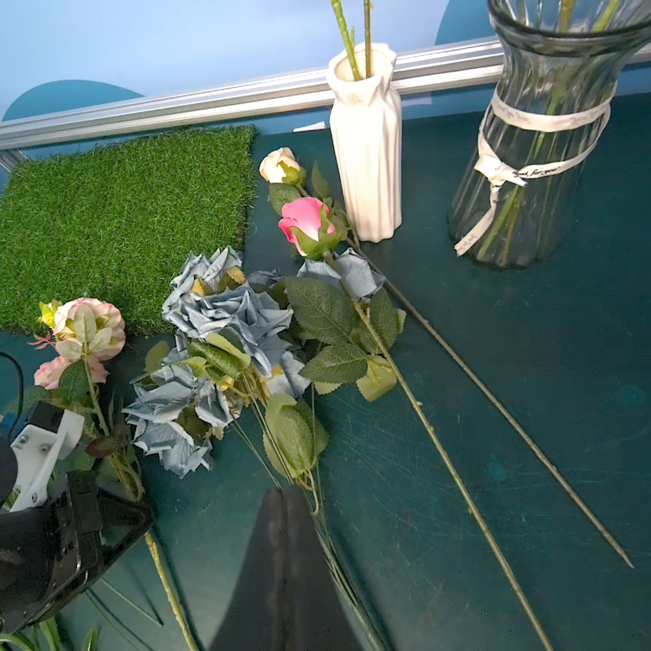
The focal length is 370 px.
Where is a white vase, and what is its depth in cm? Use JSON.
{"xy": [367, 104], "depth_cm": 27.8}
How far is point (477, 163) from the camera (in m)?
0.277
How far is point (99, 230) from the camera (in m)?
0.548
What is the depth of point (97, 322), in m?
0.412
